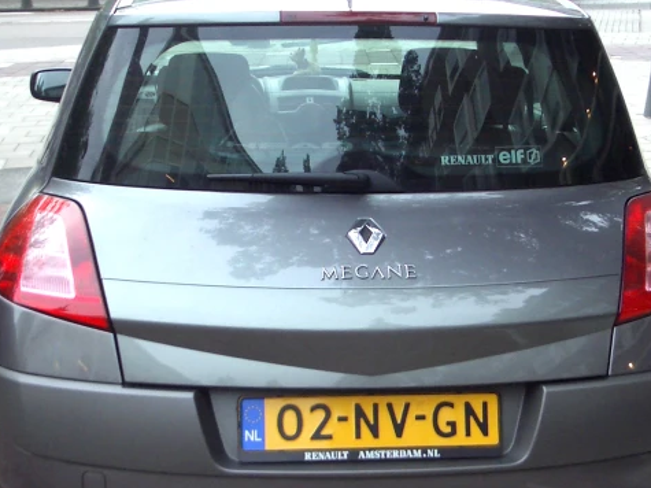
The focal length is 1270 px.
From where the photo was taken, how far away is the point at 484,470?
2.73m

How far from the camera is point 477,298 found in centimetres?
278

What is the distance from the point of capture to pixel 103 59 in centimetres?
321

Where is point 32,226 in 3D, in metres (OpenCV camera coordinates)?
(-0.69, -0.04, 3.02)

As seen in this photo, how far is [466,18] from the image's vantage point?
124 inches

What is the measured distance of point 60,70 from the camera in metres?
5.11

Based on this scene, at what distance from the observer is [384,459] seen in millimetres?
2733

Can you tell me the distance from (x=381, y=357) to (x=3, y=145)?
8424mm

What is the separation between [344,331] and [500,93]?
0.81 m

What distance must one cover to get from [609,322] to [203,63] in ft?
3.87

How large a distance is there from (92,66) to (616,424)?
5.11 ft

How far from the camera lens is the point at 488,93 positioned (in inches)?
123

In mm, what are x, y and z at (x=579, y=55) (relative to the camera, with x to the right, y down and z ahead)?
(652, -484, 3246)

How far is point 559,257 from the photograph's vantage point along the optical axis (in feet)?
9.42

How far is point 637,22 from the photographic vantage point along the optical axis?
2166 centimetres

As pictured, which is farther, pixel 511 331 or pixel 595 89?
pixel 595 89

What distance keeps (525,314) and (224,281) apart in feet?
2.18

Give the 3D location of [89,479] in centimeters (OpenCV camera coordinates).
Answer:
(-52, 52, 279)

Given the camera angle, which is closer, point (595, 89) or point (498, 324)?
point (498, 324)

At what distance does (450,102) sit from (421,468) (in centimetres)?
91

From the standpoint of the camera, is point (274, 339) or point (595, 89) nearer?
point (274, 339)
